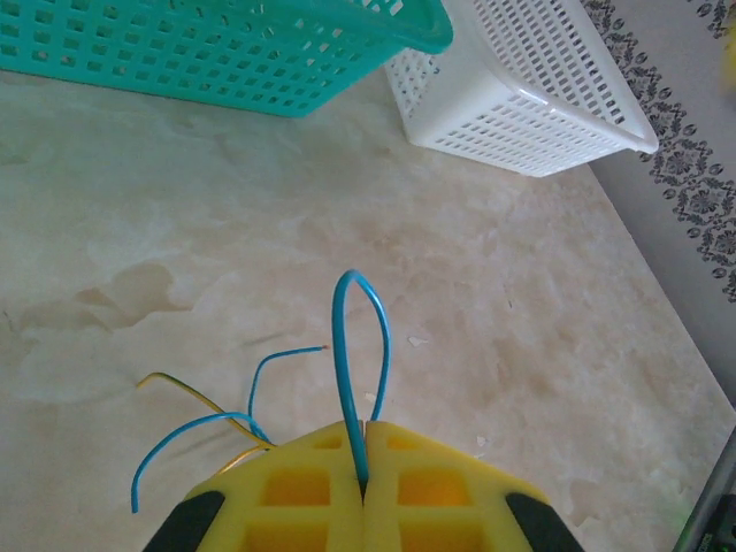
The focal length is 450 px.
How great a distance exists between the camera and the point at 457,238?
35.2 centimetres

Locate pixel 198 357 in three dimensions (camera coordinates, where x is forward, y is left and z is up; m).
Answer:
(0.201, 0.072, -0.034)

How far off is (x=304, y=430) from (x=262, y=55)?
0.185m

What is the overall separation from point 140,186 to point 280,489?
7.61 inches

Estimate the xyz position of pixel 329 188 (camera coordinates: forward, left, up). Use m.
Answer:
(0.295, 0.020, 0.060)

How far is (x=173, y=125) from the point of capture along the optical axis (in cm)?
24.6

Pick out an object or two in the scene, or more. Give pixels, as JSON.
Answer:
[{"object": "pale blue cable", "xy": [340, 345]}]

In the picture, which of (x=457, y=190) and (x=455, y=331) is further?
(x=457, y=190)

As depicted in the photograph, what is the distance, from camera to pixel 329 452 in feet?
0.251

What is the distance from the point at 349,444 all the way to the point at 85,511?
0.131 metres

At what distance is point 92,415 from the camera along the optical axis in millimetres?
169

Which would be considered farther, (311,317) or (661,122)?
(661,122)

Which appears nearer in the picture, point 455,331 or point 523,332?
point 455,331

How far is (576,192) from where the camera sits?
1.738 feet

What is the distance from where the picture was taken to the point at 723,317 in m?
0.575

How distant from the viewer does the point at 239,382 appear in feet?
0.678

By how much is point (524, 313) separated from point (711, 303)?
0.393 metres

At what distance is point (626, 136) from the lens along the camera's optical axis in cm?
36.0
